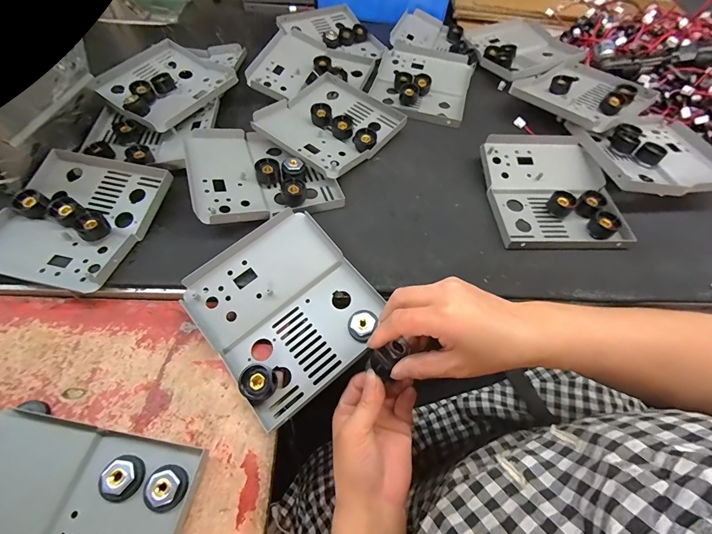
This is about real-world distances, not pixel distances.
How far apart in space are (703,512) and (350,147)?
461 mm

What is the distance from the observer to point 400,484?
0.906ft

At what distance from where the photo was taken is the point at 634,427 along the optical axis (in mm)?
221

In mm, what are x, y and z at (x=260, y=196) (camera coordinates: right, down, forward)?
(-117, -87, 421)

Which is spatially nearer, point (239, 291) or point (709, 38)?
point (239, 291)

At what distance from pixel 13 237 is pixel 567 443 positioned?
566 mm

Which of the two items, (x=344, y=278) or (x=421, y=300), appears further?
(x=344, y=278)

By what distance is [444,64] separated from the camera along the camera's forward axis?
61.7 centimetres

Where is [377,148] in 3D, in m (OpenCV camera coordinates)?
(0.030, -0.168, 0.486)

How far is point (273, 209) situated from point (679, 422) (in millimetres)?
398

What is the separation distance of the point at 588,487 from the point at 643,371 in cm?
10.3

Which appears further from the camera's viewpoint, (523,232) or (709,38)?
(709,38)

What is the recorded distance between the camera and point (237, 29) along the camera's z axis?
0.72 metres

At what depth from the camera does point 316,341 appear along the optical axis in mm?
336

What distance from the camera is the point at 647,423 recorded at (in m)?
0.22

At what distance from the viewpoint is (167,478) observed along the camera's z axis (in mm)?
263

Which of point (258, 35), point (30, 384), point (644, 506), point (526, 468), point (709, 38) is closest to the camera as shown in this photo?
point (644, 506)

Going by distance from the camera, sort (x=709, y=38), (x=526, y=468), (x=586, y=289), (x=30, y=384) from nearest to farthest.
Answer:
(x=526, y=468), (x=30, y=384), (x=586, y=289), (x=709, y=38)

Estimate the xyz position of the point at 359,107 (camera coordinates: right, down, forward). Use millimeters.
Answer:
(5, -248, 532)

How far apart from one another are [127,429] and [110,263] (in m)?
0.17

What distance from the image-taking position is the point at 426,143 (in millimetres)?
521

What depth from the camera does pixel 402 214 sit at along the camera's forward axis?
0.42 meters

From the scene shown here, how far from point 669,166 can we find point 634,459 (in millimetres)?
468
